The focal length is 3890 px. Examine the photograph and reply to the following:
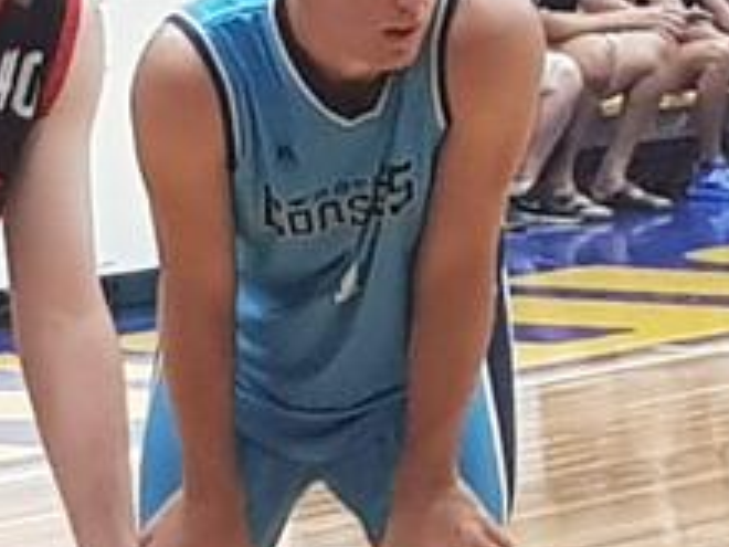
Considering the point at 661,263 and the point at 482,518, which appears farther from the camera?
the point at 661,263

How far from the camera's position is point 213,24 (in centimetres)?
433

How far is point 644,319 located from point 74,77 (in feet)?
27.9

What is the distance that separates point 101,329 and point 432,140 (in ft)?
2.31

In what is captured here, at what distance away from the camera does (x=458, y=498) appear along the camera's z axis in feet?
14.4

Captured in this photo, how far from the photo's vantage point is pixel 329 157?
435cm

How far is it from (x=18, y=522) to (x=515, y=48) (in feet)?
14.6

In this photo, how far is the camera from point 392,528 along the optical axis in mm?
4430

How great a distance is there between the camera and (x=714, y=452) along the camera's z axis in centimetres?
937

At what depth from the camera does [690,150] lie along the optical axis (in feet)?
54.4

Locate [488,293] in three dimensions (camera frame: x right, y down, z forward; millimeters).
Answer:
(138, 22, 4346)

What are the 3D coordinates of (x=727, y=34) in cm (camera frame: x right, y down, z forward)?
(147, -97, 1593)

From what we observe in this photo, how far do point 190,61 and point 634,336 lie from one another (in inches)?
294

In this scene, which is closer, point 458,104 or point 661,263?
point 458,104

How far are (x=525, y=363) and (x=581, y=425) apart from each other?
1.30 m

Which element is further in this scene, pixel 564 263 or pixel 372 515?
pixel 564 263

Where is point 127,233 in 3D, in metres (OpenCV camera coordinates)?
(-0.73, -0.12, 11.99)

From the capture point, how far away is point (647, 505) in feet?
28.2

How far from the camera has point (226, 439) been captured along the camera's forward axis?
4.45 m

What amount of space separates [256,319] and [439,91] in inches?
16.6

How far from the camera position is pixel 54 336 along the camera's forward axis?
3.71 metres
